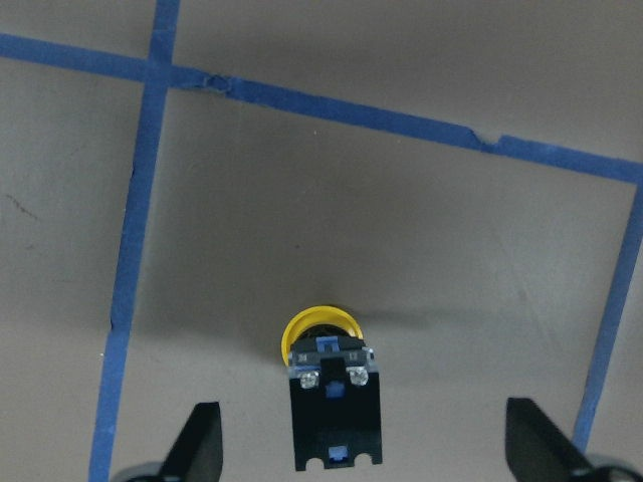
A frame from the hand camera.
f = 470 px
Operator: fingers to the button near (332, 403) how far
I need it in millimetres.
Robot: 13 mm
